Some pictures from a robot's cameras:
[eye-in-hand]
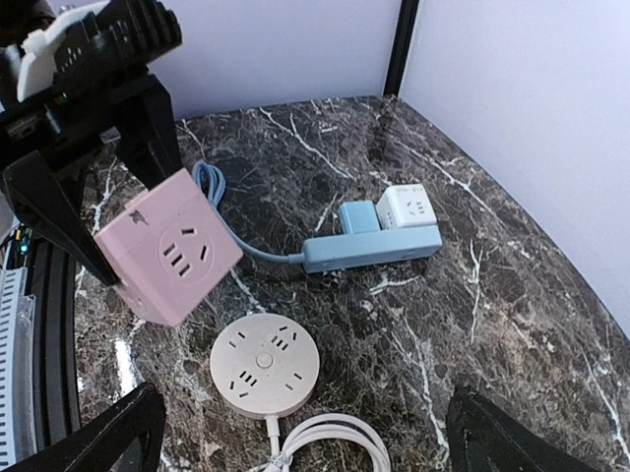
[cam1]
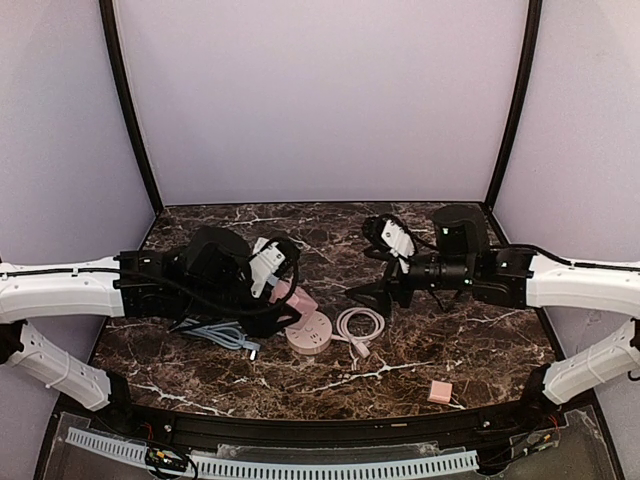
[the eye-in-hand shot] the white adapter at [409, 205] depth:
15.8 inches.
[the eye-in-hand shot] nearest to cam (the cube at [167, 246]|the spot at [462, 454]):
The spot at [462, 454].
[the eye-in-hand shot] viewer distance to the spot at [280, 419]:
11.0 inches.
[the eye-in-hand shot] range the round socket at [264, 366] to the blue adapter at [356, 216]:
7.9 inches.
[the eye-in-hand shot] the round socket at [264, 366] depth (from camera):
11.3 inches.
